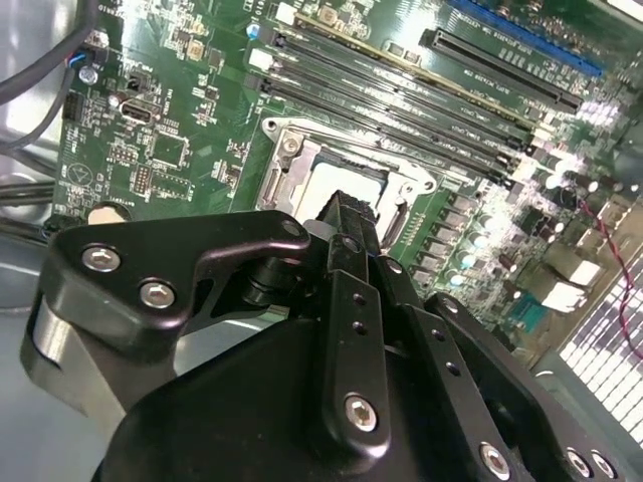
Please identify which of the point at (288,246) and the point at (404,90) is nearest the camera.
The point at (288,246)
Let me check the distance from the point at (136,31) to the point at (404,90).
13.1 centimetres
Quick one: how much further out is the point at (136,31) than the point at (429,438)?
10.7 centimetres
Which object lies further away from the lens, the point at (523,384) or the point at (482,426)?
The point at (523,384)
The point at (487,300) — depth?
27.3 centimetres
